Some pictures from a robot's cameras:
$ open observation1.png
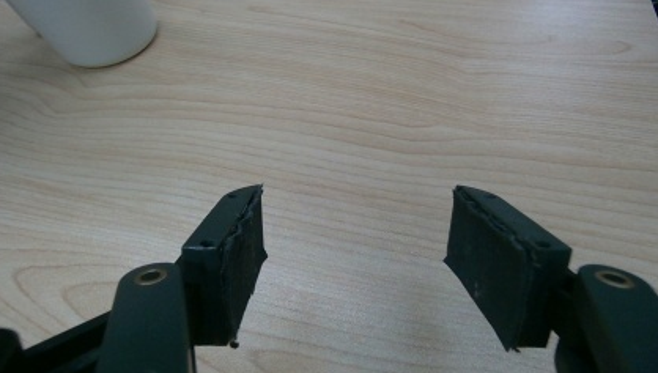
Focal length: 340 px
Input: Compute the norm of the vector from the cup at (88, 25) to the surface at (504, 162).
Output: ~25.3 cm
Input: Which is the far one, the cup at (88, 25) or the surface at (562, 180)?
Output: the cup at (88, 25)
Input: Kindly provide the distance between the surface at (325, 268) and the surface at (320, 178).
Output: ~4.6 cm
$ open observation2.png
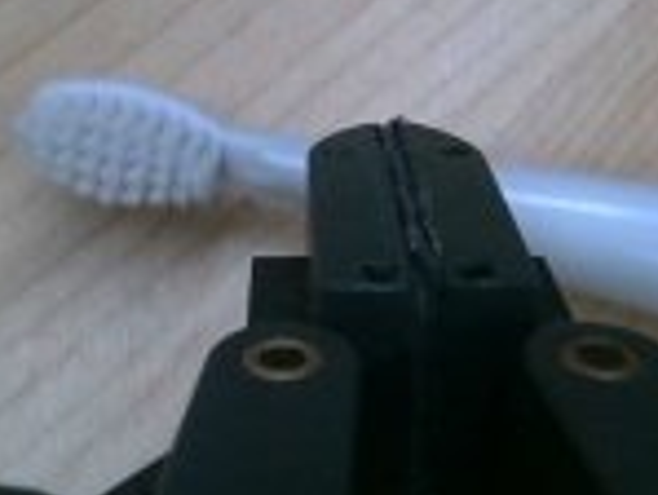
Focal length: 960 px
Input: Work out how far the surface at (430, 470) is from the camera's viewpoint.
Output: ~8.3 cm
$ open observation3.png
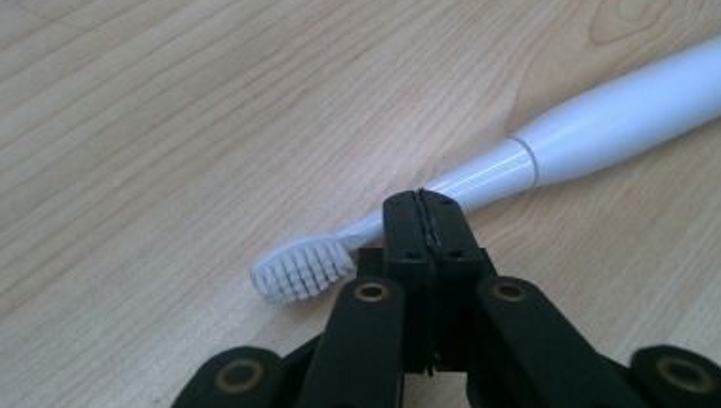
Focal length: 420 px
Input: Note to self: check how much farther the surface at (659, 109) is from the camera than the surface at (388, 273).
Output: ~4.9 cm
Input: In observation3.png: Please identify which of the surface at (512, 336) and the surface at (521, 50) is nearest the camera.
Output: the surface at (512, 336)
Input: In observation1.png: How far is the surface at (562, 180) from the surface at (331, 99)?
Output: ~12.3 cm
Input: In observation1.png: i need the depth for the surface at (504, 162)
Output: ~16.5 cm
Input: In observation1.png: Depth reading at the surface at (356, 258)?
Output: ~14.3 cm
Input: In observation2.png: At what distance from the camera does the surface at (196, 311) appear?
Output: ~12.0 cm
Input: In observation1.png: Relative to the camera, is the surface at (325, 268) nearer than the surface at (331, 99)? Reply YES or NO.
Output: YES
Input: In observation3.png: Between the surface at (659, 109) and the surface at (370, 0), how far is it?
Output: ~10.4 cm
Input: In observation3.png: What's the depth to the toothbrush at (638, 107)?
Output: ~12.7 cm
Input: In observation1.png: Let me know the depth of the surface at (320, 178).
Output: ~16.7 cm
